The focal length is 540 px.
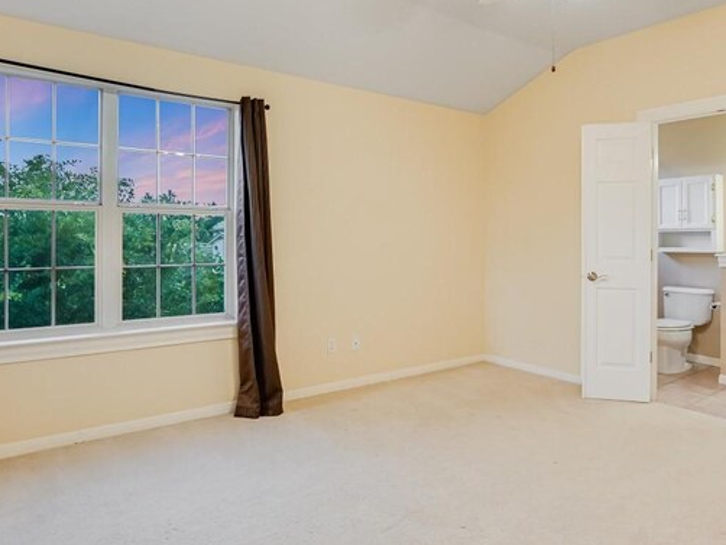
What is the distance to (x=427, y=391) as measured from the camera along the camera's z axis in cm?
438

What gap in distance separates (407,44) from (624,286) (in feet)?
8.11

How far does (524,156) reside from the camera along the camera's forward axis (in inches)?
195

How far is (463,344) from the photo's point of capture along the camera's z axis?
5.29 metres

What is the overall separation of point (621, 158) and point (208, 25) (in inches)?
122

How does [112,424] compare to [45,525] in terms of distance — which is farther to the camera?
[112,424]

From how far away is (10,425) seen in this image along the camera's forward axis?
10.1ft

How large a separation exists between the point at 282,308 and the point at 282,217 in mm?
691

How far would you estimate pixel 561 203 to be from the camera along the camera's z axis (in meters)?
4.68

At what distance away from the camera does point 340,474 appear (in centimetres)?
285

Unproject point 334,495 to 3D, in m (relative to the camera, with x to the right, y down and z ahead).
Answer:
(-0.14, 1.08, 2.63)

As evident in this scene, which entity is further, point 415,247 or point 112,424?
point 415,247

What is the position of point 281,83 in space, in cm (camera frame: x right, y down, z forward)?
(-61, -142, 399)

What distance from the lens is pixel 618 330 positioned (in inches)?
162

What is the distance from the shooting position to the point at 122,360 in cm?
344

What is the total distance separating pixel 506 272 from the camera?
5.19 metres

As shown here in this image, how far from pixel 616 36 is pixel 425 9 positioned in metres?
1.64

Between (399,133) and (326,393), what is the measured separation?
2312 mm

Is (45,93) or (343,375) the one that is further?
(343,375)

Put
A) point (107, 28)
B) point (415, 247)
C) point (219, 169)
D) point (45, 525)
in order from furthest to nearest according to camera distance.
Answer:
1. point (415, 247)
2. point (219, 169)
3. point (107, 28)
4. point (45, 525)

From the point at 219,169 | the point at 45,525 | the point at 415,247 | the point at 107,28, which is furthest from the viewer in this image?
the point at 415,247

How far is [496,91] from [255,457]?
377 centimetres

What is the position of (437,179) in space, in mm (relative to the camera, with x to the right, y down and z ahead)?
(696, -867, 4995)
